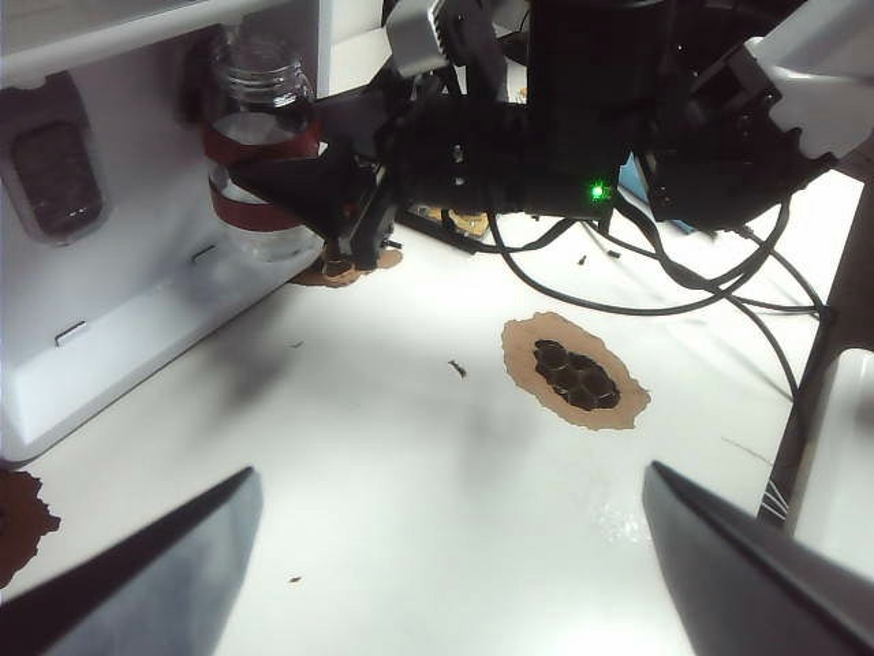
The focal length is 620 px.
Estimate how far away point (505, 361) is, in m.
0.460
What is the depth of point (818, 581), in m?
0.067
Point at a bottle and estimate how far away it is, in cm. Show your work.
Pixel: (260, 112)
Edge pixels: (259, 33), (262, 259)
Apparent size = √((262 − 259)² + (259 − 33)²) = 226 px
Actual size ≈ 12.4 cm
Depth = focal length × actual size / apparent size = 620 × 12.4 / 226 = 34.0 cm
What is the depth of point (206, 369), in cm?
40.4
